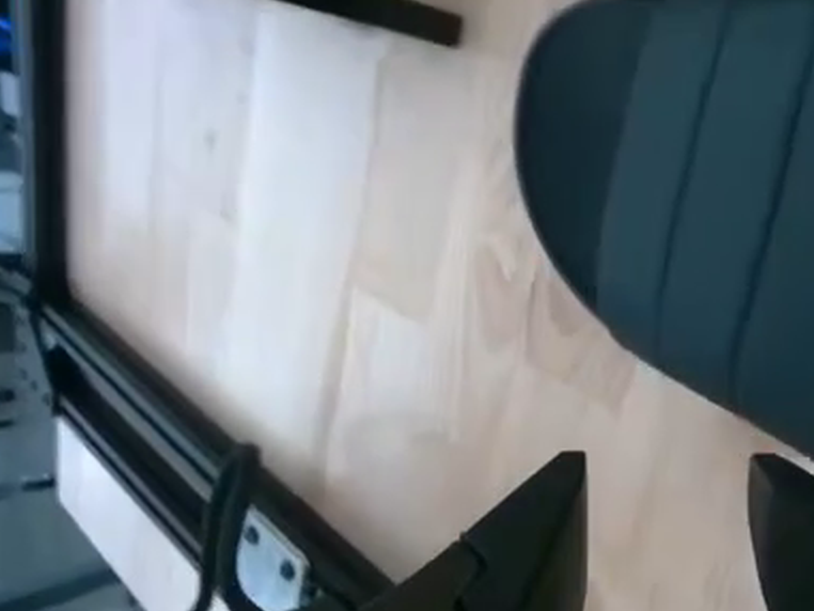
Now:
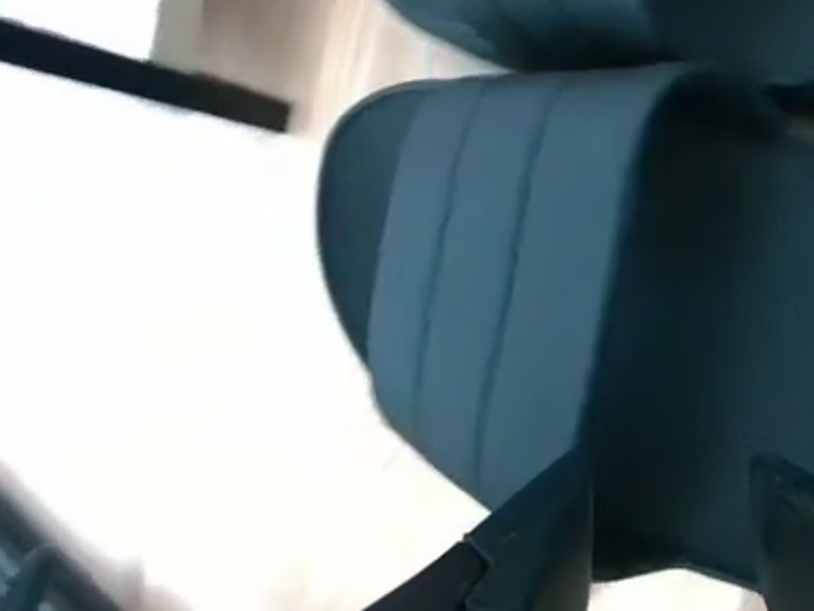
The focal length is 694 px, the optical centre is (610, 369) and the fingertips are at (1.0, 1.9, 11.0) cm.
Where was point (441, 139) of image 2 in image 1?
[690, 52]
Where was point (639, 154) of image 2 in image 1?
out of view
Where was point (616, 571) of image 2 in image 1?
out of view
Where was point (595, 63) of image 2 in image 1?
out of view
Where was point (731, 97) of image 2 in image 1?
out of view
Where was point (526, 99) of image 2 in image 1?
[798, 4]
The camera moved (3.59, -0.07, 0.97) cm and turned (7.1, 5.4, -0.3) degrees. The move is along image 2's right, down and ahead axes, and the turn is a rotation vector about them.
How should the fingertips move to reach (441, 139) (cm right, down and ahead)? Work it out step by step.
In image 1: (690, 52)
Lens distortion: small
With the camera's turn undone = (690, 52) rotated by (-7.1, -5.4, 0.3) degrees = (623, 153)
Disparity in x = 623 - 441 = 182 px
Pixels from centre = 623 - 610 = 13 px
Depth = (focal length · move right - pixels from centre · move ahead) / disparity = (694 · 3.59 - 13 · 0.97) / 182 = (2491.46 - 12.61) / 182 = 2478.85 / 182 = 13.6 cm
Right of the camera = (x - centre x) · depth / focal length = (441 - 610) · 13.6 / 694 = -3.3 cm
Down from the camera = (y - centre y) · depth / focal length = (139 - 369) · 13.6 / 694 = -4.5 cm
From the fingertips = (right, down, depth) - fingertips = (-3.3, -4.5, 13.6) - (1.0, 1.9, 11.0) = (-4.3, -6.4, 2.6) cm
Between the fingers? no
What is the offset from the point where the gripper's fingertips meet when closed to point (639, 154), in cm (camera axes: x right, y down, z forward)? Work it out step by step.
In image 1: out of view, so can't triangulate
Estimated depth ≈ 10.5 cm
Right of the camera = (x - centre x) · depth / focal length = (639 - 610) · 10.5 / 694 = 0.4 cm
Down from the camera = (y - centre y) · depth / focal length = (154 - 369) · 10.5 / 694 = -3.3 cm
From the fingertips = (right, down, depth) - fingertips = (0.4, -3.3, 10.5) - (1.0, 1.9, 11.0) = (-0.6, -5.2, -0.5) cm
Between the fingers? no
